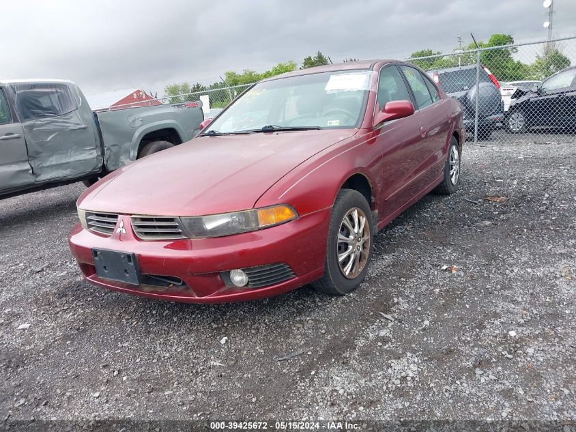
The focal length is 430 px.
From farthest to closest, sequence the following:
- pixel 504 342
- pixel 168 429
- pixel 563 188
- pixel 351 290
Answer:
pixel 563 188 → pixel 351 290 → pixel 504 342 → pixel 168 429

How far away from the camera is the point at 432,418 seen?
6.19ft

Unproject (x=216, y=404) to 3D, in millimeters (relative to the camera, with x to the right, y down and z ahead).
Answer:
(-350, 915, 2102)

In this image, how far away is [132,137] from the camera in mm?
6369

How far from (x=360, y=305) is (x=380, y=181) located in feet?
3.15

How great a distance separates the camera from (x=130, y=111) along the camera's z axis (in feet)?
20.8

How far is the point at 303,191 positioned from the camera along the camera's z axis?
250 cm

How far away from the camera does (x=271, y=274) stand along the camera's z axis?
7.99ft

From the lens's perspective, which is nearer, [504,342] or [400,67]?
[504,342]

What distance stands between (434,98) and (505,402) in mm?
3418

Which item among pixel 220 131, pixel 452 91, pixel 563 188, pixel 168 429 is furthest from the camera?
pixel 452 91

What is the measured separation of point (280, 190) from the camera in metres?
2.41

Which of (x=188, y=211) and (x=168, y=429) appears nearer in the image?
(x=168, y=429)

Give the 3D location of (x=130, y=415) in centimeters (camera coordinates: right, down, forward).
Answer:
(-75, 96, 207)

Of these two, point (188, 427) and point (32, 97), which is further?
point (32, 97)

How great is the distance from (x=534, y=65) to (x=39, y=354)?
1149 cm

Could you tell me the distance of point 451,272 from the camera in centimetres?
319

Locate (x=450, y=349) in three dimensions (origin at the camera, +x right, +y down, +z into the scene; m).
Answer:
(0.87, 0.72, 2.33)

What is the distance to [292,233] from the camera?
241cm

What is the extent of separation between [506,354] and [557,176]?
4.24m

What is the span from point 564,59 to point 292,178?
10.8 m

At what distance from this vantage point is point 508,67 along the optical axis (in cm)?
1045

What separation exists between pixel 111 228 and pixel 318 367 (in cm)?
150
